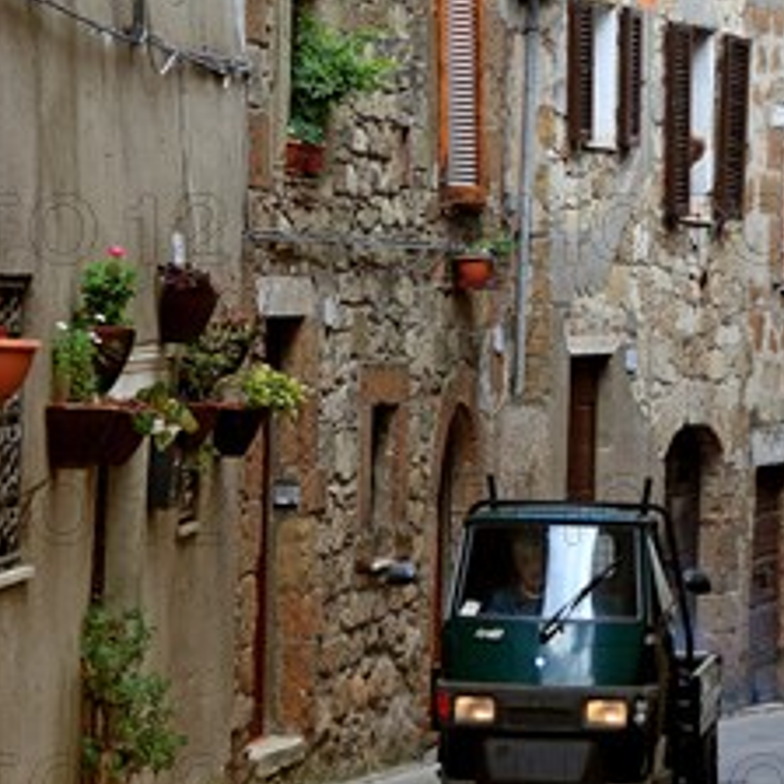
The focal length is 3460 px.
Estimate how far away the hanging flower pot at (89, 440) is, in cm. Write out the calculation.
Edges: (45, 433), (145, 433)
True size ~ 36.8 cm
Size in pixels = 145 - 45 = 100 px
Distance = focal length * true size / size in pixels = 3460 * 36.8 / 100 = 1273.3 cm
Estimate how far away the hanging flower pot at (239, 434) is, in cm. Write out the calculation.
Edges: (213, 420), (267, 420)
True size ~ 24.4 cm
Size in pixels = 267 - 213 = 54 px
Distance = focal length * true size / size in pixels = 3460 * 24.4 / 54 = 1563.4 cm
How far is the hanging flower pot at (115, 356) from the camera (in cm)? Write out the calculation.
Edges: (104, 324), (104, 395)
True size ~ 27.1 cm
Size in pixels = 395 - 324 = 71 px
Distance = focal length * true size / size in pixels = 3460 * 27.1 / 71 = 1320.6 cm
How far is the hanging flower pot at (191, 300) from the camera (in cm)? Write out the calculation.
Edges: (188, 265), (188, 345)
True size ~ 34.8 cm
Size in pixels = 345 - 265 = 80 px
Distance = focal length * true size / size in pixels = 3460 * 34.8 / 80 = 1505.1 cm
